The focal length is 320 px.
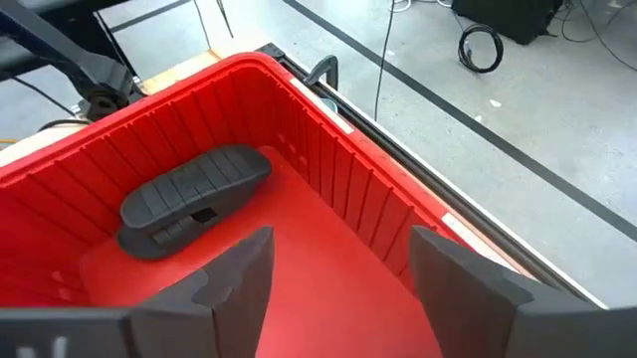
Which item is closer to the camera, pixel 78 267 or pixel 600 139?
pixel 78 267

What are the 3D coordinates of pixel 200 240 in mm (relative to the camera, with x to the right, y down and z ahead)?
(-190, 99, 535)

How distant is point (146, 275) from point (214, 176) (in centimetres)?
18.9

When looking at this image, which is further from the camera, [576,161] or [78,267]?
[576,161]

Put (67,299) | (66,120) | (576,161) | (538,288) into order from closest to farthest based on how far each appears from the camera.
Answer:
(538,288) < (67,299) < (66,120) < (576,161)

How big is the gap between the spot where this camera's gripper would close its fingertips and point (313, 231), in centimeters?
43.9

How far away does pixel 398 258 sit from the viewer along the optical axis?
0.456 m

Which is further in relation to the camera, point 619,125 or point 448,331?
point 619,125

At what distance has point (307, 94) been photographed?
0.453 metres

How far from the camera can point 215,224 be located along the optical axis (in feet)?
1.790

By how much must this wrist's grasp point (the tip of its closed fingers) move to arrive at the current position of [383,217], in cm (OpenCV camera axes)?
(7.9, 3.0, 31.5)

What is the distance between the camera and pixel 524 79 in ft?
6.313

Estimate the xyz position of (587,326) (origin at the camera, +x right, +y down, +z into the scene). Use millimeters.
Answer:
(39, 21, 46)

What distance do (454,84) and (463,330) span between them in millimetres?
2104

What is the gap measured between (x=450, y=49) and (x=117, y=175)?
217.2 centimetres

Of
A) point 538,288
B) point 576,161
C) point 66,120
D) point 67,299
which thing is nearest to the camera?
point 538,288

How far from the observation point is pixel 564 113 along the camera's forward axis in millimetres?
1772

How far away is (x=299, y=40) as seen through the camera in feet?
7.256

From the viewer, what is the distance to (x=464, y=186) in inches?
61.50

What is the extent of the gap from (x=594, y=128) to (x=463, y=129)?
698 millimetres

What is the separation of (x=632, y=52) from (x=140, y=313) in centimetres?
289.8

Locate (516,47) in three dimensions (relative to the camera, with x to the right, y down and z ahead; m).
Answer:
(1.307, -0.868, 2.077)

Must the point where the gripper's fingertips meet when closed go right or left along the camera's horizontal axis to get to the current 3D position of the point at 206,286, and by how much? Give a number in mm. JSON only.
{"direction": "left", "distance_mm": 32}

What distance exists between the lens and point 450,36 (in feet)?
7.074

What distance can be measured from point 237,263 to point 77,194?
0.485 metres

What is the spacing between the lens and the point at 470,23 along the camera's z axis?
2227mm

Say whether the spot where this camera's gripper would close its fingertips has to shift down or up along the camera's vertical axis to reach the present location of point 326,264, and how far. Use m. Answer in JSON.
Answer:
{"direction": "down", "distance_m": 0.114}
